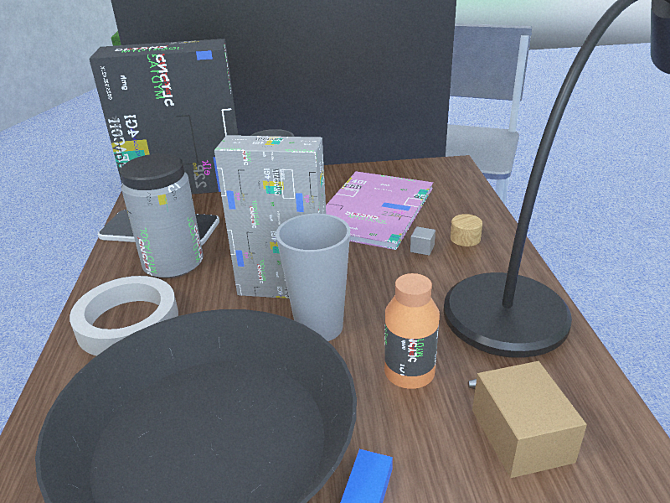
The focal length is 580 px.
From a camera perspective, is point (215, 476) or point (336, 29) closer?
point (215, 476)

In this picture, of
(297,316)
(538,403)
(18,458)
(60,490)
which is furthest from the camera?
(297,316)

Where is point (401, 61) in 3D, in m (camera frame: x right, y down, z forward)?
(0.118, -0.337, 1.028)

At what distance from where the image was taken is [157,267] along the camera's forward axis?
660 millimetres

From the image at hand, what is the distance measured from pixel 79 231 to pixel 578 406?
2577 mm

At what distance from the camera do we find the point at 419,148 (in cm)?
112.1

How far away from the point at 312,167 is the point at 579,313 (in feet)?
1.023

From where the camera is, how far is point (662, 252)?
2.340 meters

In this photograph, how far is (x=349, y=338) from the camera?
575 millimetres

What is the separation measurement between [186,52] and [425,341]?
50.0cm

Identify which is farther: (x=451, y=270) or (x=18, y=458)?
(x=451, y=270)

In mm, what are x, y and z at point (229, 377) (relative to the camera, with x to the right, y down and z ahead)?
(-96, 116, 530)

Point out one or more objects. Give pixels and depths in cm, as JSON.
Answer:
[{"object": "cylinder", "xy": [466, 230], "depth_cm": 69.5}, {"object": "cube", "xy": [422, 241], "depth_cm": 68.6}, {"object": "bottle", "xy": [411, 333], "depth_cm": 48.1}]

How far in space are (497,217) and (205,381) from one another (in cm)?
44.0

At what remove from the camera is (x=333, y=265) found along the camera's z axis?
51.8 cm

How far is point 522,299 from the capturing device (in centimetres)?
58.8

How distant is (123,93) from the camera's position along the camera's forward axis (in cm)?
76.5

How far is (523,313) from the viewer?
22.45 inches
